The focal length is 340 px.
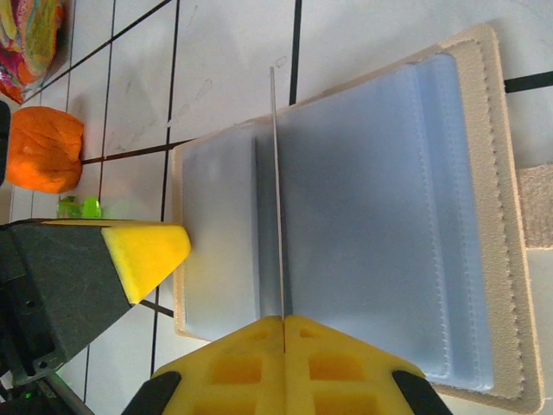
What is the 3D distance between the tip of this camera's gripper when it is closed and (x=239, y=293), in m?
0.056

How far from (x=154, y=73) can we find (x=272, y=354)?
21.9cm

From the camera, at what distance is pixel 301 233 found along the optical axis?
132mm

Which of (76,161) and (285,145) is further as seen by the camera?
(76,161)

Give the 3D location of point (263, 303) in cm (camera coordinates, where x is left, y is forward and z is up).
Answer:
(0.5, 13.9, -3.8)

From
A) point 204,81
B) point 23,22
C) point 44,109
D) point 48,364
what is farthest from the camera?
point 23,22

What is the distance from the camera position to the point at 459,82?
98mm

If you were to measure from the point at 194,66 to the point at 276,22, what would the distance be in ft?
0.209

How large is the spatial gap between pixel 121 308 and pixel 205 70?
0.437 ft

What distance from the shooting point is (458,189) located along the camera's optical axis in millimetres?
96

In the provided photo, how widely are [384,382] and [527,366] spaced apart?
52 millimetres

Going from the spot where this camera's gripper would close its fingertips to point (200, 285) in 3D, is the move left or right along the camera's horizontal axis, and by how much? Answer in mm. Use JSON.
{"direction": "left", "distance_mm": 39}

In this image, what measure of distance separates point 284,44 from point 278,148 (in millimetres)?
51

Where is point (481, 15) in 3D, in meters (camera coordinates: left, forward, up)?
(-0.062, 0.102, 0.059)

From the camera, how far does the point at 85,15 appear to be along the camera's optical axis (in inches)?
12.83

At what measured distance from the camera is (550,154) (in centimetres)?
8.8

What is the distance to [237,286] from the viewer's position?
147 mm

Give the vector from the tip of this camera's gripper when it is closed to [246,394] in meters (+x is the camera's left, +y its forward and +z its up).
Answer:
(0.007, -0.035, 0.003)

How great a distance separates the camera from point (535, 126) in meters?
0.091

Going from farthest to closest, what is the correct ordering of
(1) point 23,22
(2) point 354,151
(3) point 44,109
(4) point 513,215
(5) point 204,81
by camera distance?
(1) point 23,22, (3) point 44,109, (5) point 204,81, (2) point 354,151, (4) point 513,215

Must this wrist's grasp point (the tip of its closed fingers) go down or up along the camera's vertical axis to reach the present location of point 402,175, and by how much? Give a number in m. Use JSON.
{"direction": "up", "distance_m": 0.046}

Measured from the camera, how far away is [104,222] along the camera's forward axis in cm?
15.6

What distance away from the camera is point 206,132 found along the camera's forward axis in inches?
7.43

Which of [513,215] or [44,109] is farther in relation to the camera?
[44,109]

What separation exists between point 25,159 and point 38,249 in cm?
19.0

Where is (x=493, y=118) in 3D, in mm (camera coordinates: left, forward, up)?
(-60, 93, 26)

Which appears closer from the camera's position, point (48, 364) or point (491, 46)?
point (491, 46)
